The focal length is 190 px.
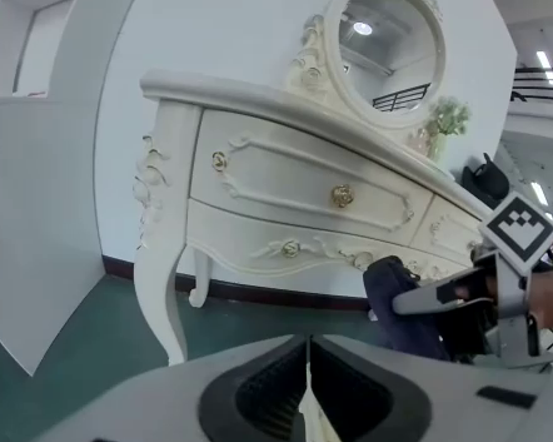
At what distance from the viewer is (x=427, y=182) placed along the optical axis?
26.4 cm

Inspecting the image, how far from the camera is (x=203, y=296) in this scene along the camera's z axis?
74.2cm

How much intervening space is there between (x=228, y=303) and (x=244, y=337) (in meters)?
0.193

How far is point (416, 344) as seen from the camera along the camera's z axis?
0.488 feet

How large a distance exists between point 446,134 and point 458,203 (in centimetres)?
47.2

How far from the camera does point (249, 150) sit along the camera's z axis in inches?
8.82

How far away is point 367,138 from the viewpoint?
21.9 centimetres

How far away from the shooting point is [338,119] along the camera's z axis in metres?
0.205

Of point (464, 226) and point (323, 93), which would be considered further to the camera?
point (323, 93)

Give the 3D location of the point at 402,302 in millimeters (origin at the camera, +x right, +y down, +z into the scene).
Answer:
(140, 91, 170)

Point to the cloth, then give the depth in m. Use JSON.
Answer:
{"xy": [383, 283], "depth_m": 0.203}

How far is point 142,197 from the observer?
0.809 feet

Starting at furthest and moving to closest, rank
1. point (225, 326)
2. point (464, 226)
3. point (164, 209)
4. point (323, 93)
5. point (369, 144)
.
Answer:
1. point (225, 326)
2. point (323, 93)
3. point (464, 226)
4. point (164, 209)
5. point (369, 144)

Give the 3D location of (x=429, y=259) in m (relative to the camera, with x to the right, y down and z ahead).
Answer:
(0.347, 0.083, 0.338)

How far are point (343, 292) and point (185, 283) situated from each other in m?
0.805

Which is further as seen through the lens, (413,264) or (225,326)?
(225,326)

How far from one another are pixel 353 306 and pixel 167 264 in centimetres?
101.4

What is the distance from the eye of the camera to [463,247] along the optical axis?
325mm
